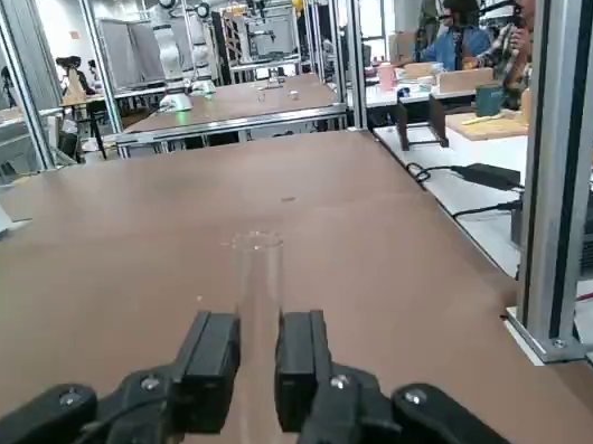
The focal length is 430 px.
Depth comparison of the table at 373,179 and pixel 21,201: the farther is pixel 21,201.
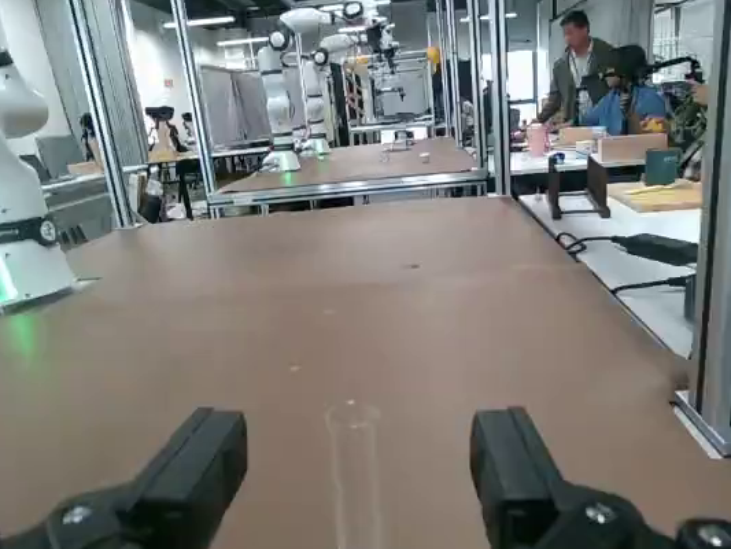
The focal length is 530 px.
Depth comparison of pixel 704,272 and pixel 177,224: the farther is pixel 177,224.
